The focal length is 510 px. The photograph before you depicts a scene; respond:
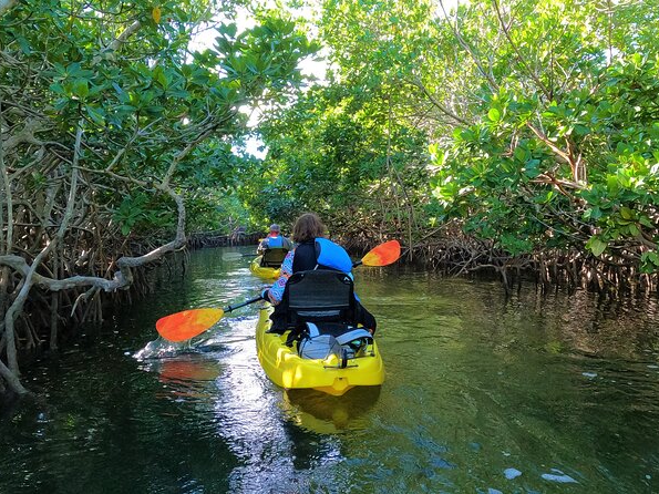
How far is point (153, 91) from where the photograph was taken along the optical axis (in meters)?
3.24

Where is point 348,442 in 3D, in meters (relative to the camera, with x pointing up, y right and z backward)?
(-1.21, 0.12, -3.13)

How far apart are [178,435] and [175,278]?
11.1 m

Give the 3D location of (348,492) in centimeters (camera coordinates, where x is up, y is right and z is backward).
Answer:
(-126, 10, -259)

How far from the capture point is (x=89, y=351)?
5774mm

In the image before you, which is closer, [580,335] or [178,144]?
[178,144]

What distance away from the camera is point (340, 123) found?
12.5 meters

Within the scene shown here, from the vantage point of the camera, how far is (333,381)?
3.51 metres

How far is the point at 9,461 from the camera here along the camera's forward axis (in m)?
3.05

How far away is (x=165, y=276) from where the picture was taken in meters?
14.7

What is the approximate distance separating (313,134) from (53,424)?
490 inches

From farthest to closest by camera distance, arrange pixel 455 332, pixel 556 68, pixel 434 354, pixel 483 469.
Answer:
pixel 556 68
pixel 455 332
pixel 434 354
pixel 483 469

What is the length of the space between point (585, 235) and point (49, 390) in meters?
5.28

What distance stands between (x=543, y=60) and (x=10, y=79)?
7.15 meters

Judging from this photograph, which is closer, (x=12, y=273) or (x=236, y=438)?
(x=236, y=438)

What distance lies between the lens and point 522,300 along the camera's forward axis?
335 inches

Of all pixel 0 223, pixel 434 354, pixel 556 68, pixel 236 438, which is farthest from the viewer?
pixel 556 68

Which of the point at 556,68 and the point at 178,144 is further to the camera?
the point at 556,68

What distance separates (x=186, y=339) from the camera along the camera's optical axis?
17.6 feet

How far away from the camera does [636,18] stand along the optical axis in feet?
29.2

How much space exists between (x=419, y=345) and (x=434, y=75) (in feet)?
22.8

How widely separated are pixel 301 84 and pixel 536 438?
9.67ft

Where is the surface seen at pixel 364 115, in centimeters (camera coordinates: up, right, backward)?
(315, 85, -1213)
